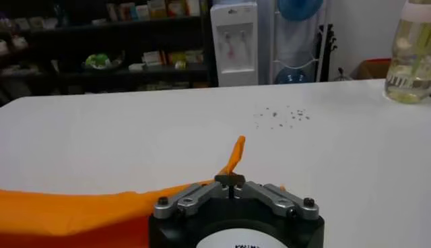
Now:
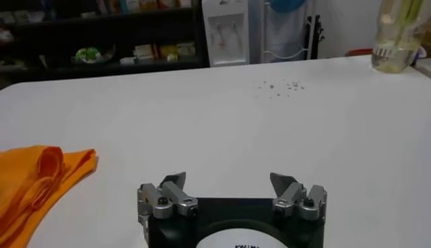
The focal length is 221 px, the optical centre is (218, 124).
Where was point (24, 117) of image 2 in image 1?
[21, 138]
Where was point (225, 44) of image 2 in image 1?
[234, 53]
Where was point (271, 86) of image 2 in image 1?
[274, 114]
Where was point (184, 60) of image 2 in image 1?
[192, 68]
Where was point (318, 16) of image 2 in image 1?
[330, 25]
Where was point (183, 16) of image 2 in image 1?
[191, 24]
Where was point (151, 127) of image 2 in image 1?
[144, 158]
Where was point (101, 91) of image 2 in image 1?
[100, 111]
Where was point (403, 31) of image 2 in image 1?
[421, 60]
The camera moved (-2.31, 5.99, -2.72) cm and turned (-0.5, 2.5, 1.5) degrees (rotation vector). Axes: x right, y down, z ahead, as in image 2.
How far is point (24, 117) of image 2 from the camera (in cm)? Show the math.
Same point in image 1: (21, 138)
Lens distortion: small
Corrected for the turn = (21, 138) rotated by (0.5, -2.5, -1.5) degrees = (4, 142)
Shift in y = 142 - 117 = 25 px
Pixels from centre = 142 - 124 = 18 px
Depth = (focal length · move down - pixels from centre · move ahead) / shift = (221 · 5.99 - 18 · (-2.72)) / 25 = (1323.79 - (-48.96)) / 25 = 1372.75 / 25 = 54.9 cm
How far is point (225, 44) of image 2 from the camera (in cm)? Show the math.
Same point in image 1: (234, 53)
Lens distortion: small
Corrected for the turn = (234, 53) rotated by (0.5, -2.5, -1.5) degrees = (222, 51)
Shift in y = 51 - 44 = 7 px, too small to triangulate
Depth ≈ 158.0 cm
